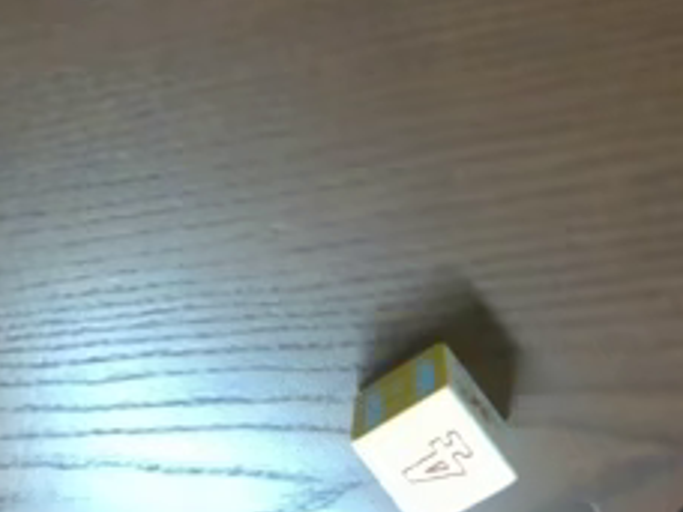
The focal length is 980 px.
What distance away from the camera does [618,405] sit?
27.8 cm

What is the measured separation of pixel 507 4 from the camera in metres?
0.248

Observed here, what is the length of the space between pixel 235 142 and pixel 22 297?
0.262 ft

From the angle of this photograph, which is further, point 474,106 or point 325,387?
point 325,387

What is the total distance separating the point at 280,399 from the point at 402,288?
48mm

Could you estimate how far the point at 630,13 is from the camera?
0.248 meters

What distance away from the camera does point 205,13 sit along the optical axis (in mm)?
252

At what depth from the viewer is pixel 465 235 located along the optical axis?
0.266 metres

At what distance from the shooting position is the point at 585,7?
24.8 centimetres

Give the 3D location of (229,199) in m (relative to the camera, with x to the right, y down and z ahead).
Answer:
(-0.032, -0.016, 0.266)

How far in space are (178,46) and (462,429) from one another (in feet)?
0.400

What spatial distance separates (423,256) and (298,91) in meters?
0.055

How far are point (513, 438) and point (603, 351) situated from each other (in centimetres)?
3.4

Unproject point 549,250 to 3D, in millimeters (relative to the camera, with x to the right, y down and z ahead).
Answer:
(52, -2, 266)

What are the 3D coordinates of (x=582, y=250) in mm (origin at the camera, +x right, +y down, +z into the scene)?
(61, -2, 266)

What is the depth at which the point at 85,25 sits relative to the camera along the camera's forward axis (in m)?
0.254

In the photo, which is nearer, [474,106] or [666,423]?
[474,106]

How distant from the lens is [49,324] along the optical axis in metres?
0.279

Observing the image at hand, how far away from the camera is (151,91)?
258 millimetres

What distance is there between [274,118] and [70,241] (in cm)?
6.9
